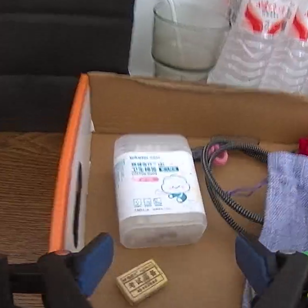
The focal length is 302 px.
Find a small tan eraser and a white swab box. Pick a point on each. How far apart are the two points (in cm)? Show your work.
Small tan eraser: at (143, 281), depth ~ 20.1 cm
White swab box: at (156, 191), depth ~ 21.8 cm
Difference across the image ~ 6.4 cm
Depth difference = 21.8 - 20.1 = 1.7 cm
Straight-line distance = sqrt(difference across the image**2 + depth difference**2) = sqrt(6.4**2 + 1.7**2) = 6.6 cm
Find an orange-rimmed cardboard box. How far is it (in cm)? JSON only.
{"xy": [74, 120], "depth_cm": 21.0}
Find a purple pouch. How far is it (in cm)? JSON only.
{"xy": [306, 201], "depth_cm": 24.2}
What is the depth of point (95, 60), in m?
0.251
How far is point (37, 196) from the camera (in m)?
0.243
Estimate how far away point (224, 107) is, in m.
0.295
